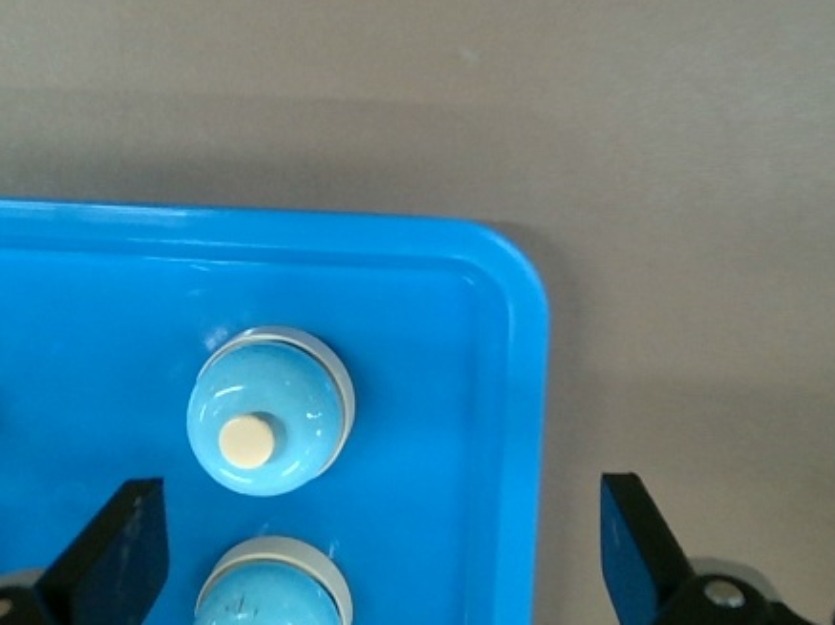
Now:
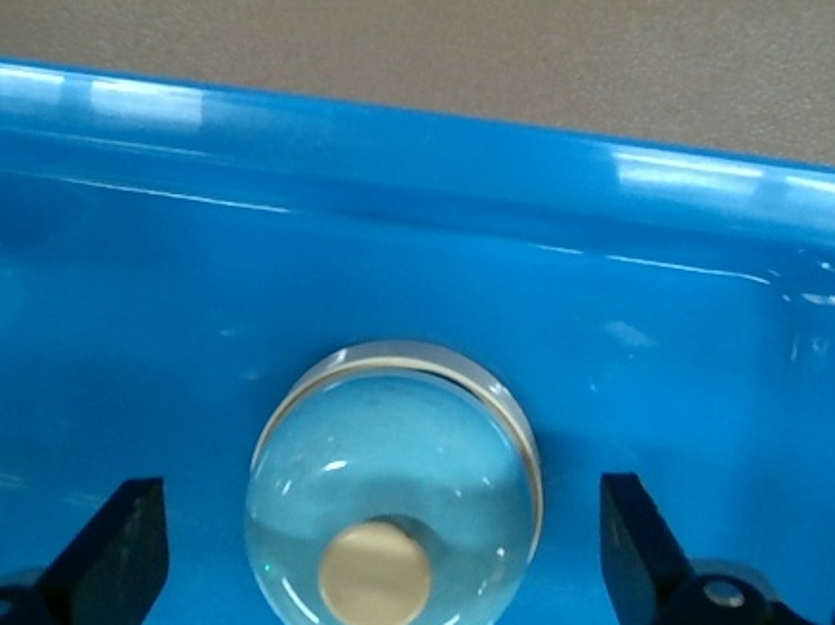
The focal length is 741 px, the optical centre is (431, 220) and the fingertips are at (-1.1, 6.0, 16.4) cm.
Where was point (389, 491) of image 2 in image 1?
[254, 399]
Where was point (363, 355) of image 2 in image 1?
[249, 335]
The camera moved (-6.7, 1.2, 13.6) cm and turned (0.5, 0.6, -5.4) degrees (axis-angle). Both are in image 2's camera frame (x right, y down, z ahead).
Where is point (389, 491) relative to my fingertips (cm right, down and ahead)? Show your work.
Same point in image 1: (254, 399)
Lens distortion: small
Corrected for the turn = (254, 399) rotated by (-0.5, -0.6, 5.4) degrees = (229, 388)
Disparity in x = 229 - 389 = -160 px
Pixels from centre = 229 - 431 = -202 px
Depth = (focal length * move right - pixels from centre * move ahead) / disparity = (741 * (-6.7) - (-202) * 13.6) / (-160) = (-4964.7 - (-2747.2)) / (-160) = -2217.5 / (-160) = 13.9 cm
Right of the camera = (x - centre x) * depth / focal length = (389 - 431) * 13.9 / 741 = -0.8 cm
Down from the camera = (y - centre y) * depth / focal length = (491 - 220) * 13.9 / 741 = 5.1 cm
Offset = (right, down, depth) - fingertips = (-0.8, 5.1, 13.9) - (-1.1, 6.0, 16.4) = (0.3, -0.9, -2.5) cm
Between the fingers? maybe
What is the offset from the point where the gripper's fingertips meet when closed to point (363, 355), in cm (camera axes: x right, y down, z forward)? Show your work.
Same point in image 1: (249, 335)
Lens distortion: small
Corrected for the turn = (249, 335) rotated by (-0.5, -0.6, 5.4) degrees = (230, 324)
Disparity in x = 230 - 363 = -133 px
Pixels from centre = 230 - 431 = -201 px
Depth = (focal length * move right - pixels from centre * move ahead) / disparity = (741 * (-6.7) - (-201) * 13.6) / (-133) = (-4964.7 - (-2733.6)) / (-133) = -2231.1 / (-133) = 16.8 cm
Right of the camera = (x - centre x) * depth / focal length = (363 - 431) * 16.8 / 741 = -1.5 cm
Down from the camera = (y - centre y) * depth / focal length = (355 - 220) * 16.8 / 741 = 3.1 cm
Offset = (right, down, depth) - fingertips = (-1.5, 3.1, 16.8) - (-1.1, 6.0, 16.4) = (-0.4, -2.9, 0.4) cm
Between the fingers? no
